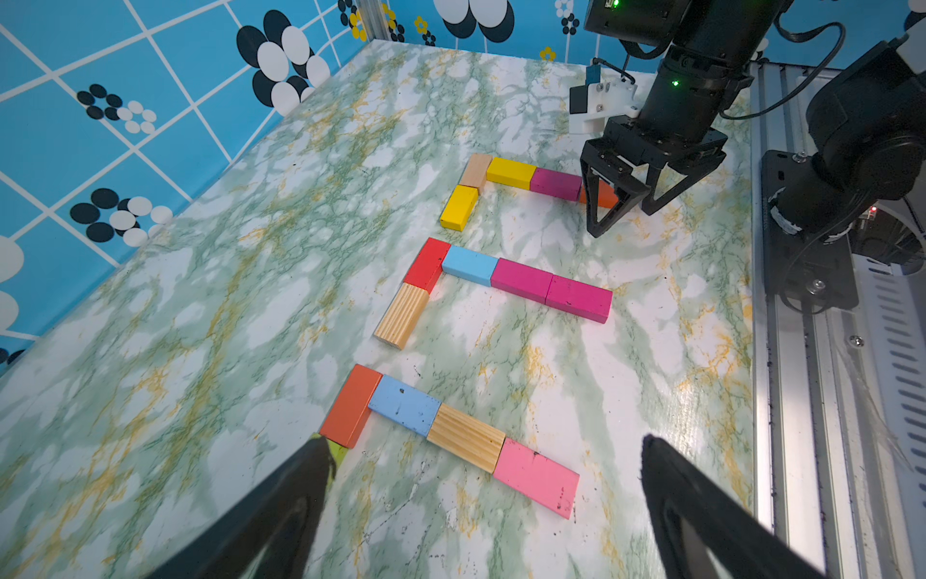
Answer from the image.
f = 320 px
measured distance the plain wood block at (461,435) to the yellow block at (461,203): 24.5 centimetres
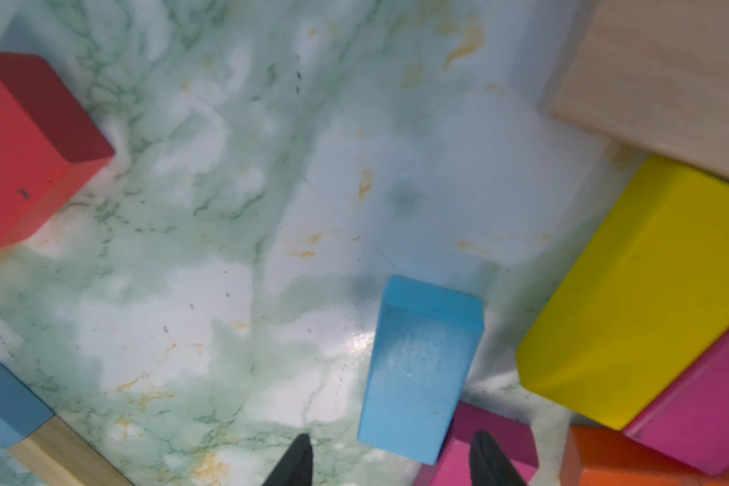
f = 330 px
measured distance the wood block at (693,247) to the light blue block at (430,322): 5.8 centimetres
